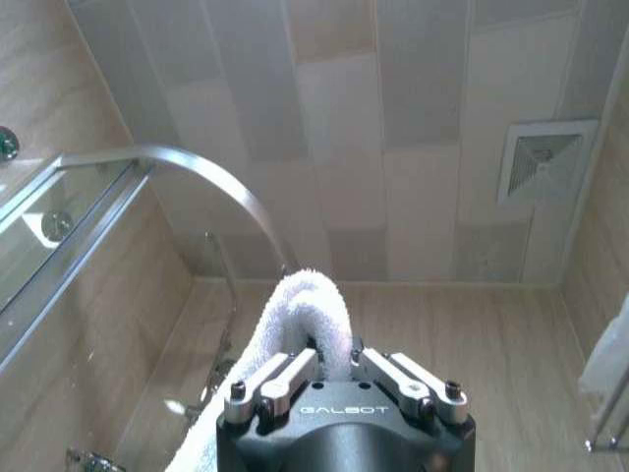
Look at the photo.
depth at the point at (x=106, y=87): 1.42 meters
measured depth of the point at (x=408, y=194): 1.37 meters
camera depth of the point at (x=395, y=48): 1.10 meters
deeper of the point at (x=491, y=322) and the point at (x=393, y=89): the point at (x=491, y=322)
